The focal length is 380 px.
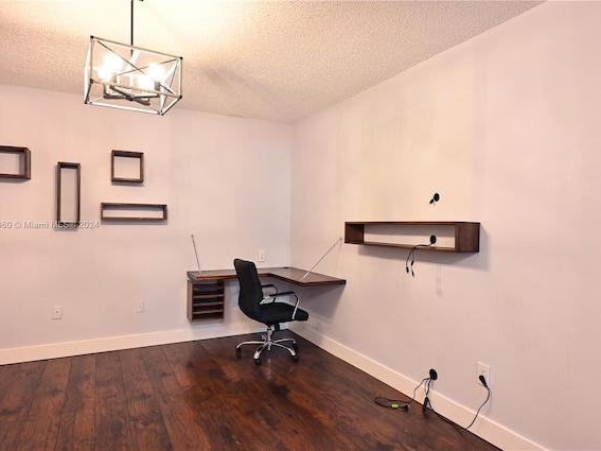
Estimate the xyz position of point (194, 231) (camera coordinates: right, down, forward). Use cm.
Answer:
(-117, 7, 422)

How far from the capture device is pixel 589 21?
73.6 inches

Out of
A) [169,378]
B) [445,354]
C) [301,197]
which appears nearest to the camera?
[445,354]

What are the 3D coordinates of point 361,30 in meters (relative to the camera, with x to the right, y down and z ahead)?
(0.38, -1.22, 2.39)

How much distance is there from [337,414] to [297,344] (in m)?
1.41

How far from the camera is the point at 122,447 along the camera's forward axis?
7.15 ft

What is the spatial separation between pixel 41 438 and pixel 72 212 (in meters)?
2.08

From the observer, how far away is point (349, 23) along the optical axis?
2313 millimetres

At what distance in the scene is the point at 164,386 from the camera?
2.98 meters

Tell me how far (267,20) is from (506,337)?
2335mm

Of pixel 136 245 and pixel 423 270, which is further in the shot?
pixel 136 245

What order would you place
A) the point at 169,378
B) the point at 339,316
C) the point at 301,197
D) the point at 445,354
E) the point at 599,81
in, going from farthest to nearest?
the point at 301,197 → the point at 339,316 → the point at 169,378 → the point at 445,354 → the point at 599,81

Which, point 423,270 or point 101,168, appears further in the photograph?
point 101,168

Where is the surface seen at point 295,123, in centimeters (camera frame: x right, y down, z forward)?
(-6, -124, 467)

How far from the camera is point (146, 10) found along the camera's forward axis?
7.21 ft

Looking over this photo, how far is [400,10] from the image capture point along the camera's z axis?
216cm

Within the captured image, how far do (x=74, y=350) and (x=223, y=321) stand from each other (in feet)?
4.78

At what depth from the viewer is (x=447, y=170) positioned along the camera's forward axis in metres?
2.61

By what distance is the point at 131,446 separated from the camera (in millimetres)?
2188

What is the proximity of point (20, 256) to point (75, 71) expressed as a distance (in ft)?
5.73

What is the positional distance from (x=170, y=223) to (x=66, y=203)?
3.17 ft

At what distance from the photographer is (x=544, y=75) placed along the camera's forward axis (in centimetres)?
206

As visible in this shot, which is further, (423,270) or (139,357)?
(139,357)
